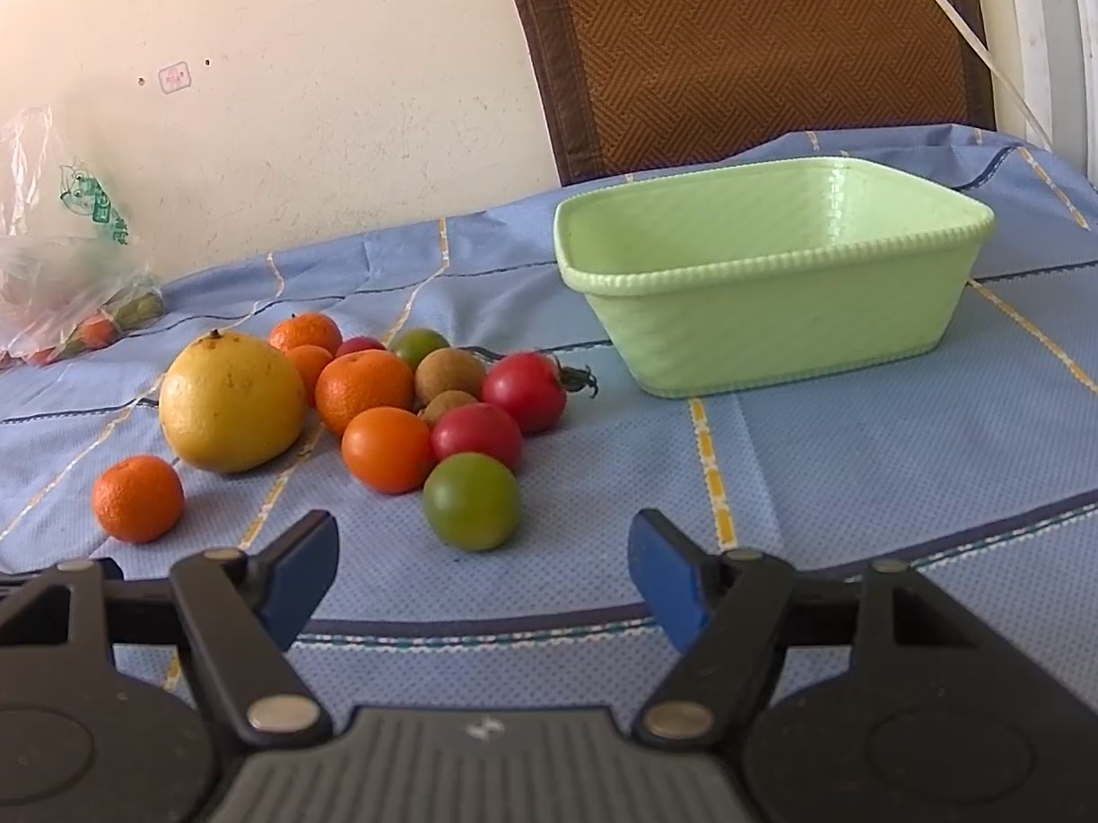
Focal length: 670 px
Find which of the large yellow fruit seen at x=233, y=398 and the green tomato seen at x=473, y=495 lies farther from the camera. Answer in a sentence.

Ranking the large yellow fruit seen at x=233, y=398 and the green tomato seen at x=473, y=495 by depth, the farther comes out as the large yellow fruit.

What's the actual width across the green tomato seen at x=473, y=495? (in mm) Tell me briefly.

Measured across, the green tomato seen at x=473, y=495 comes to 28mm.

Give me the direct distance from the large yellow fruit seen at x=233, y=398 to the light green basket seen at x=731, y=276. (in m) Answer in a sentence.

The light green basket seen at x=731, y=276 lies at a distance from the large yellow fruit seen at x=233, y=398 of about 0.186m.

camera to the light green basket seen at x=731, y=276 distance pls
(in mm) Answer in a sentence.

Seen from the camera, the light green basket seen at x=731, y=276 lies at a depth of 196mm.

